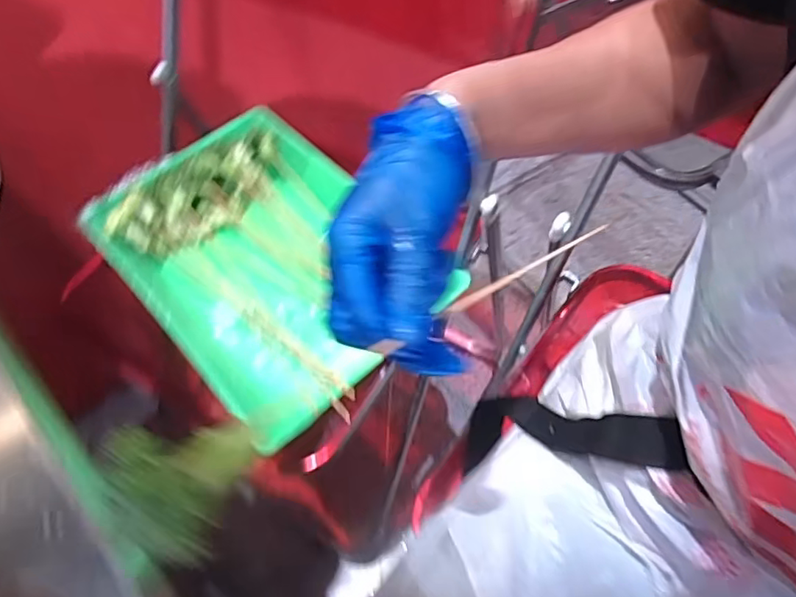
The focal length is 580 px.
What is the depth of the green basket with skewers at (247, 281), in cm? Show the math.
Edges: (141, 166), (342, 414)
Physical size ≈ 35.9 cm
Size in the image = sqrt((342 - 141)^2 + (414 - 166)^2) = 319 px
Depth = focal length * physical size / size in the image = 580 * 35.9 / 319 = 65.3 cm
